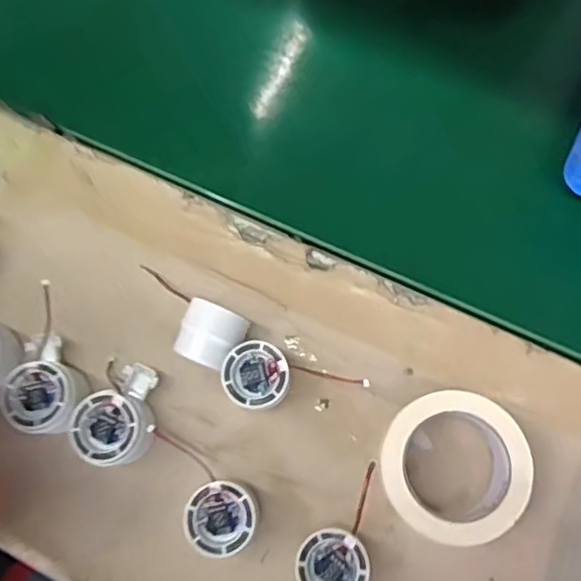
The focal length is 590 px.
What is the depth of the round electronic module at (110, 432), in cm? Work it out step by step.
Edges: (67, 433), (151, 433)
Actual size ≈ 6.9 cm
Apparent size = 151 − 67 = 84 px
Distance from the camera = focal length × actual size ÷ apparent size = 590 × 6.9 ÷ 84 = 48.5 cm
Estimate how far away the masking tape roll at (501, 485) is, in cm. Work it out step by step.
Edges: (456, 389), (456, 546)
Actual size ≈ 12.3 cm
Apparent size = 546 − 389 = 157 px
Distance from the camera = focal length × actual size ÷ apparent size = 590 × 12.3 ÷ 157 = 46.2 cm
